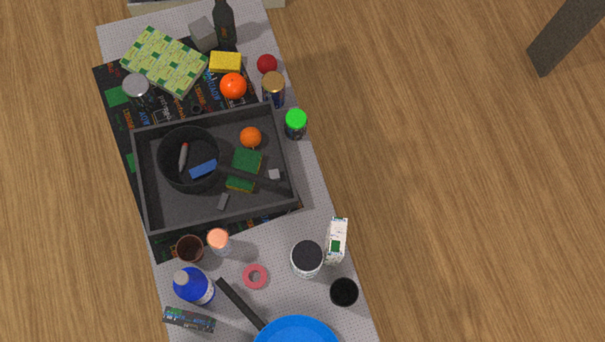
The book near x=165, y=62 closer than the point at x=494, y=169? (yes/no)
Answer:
Yes
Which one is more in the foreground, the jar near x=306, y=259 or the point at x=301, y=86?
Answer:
jar near x=306, y=259
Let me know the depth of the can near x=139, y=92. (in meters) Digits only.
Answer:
1.47
